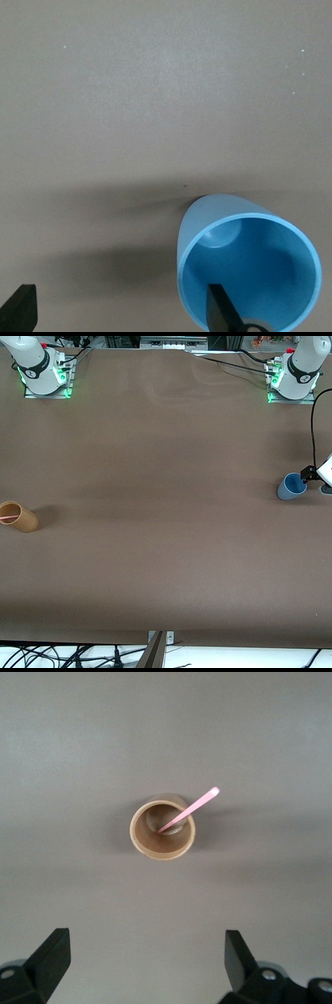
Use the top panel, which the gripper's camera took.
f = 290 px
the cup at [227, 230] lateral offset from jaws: 9 centimeters to the right
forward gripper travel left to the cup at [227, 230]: 9 centimeters
